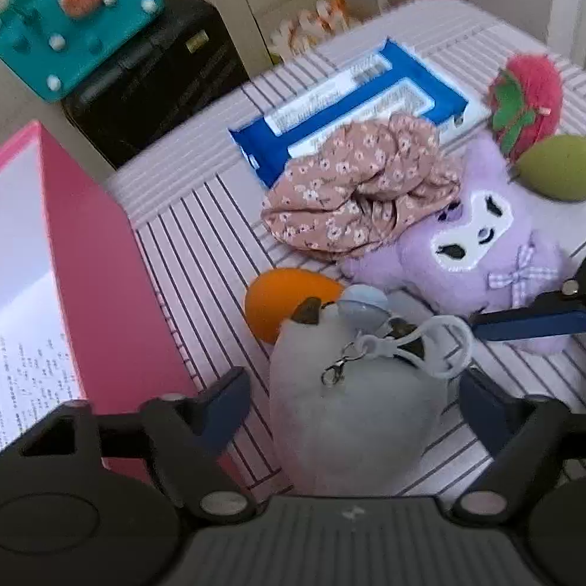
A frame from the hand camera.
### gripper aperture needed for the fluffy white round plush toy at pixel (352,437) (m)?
0.069

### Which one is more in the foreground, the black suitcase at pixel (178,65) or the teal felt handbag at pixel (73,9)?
teal felt handbag

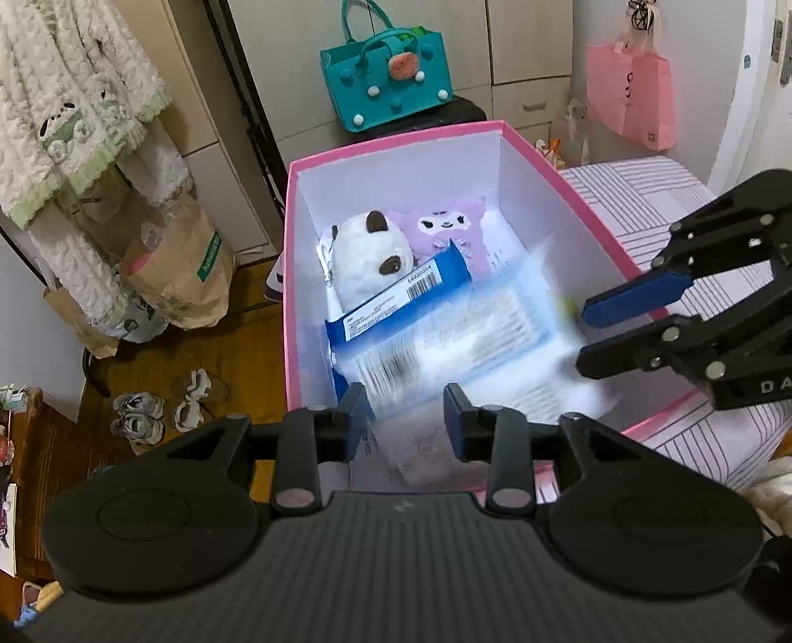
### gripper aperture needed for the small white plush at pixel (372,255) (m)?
0.067

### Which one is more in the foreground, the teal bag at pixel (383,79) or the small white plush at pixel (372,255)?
small white plush

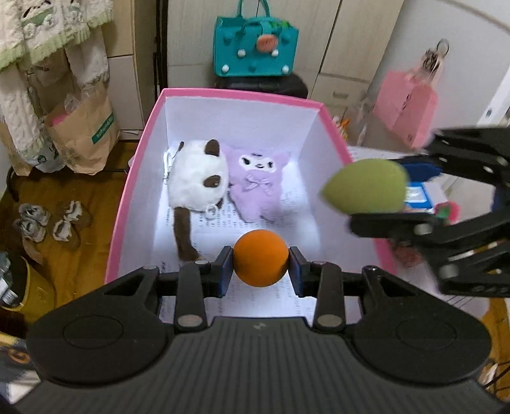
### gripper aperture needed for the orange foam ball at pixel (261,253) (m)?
0.033

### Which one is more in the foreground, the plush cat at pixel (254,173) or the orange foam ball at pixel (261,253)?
orange foam ball

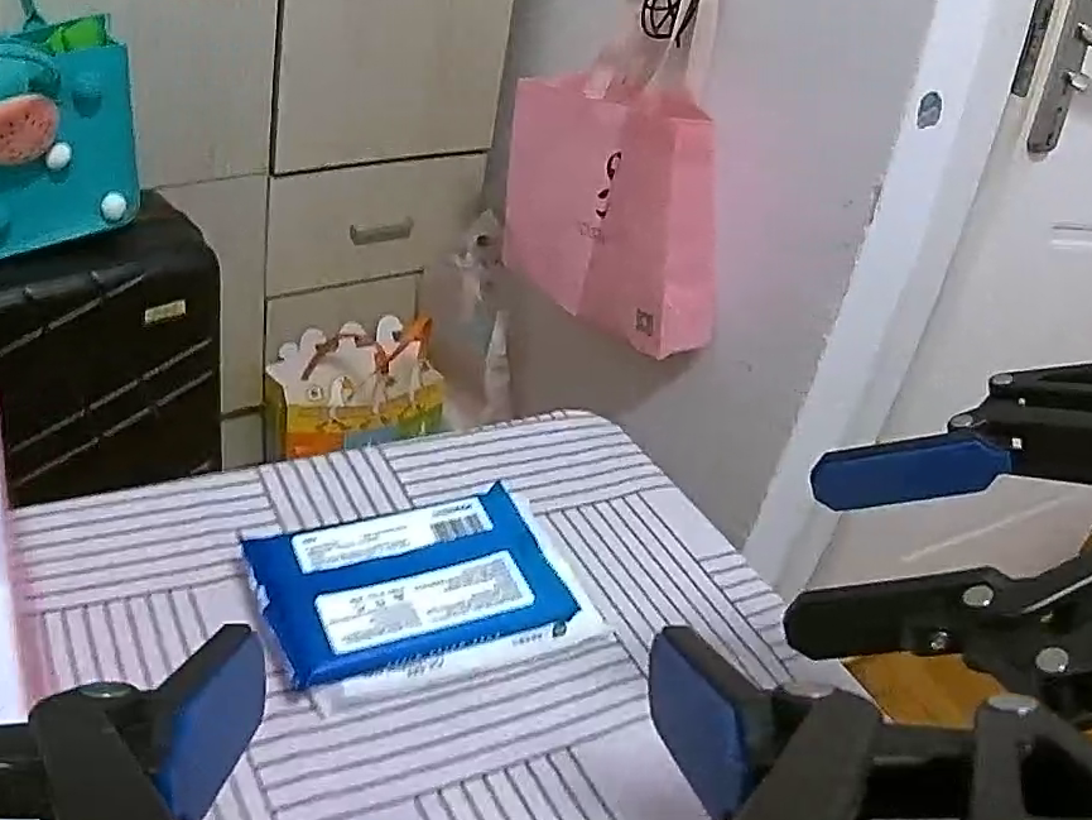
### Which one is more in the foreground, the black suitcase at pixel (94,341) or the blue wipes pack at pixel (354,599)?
blue wipes pack

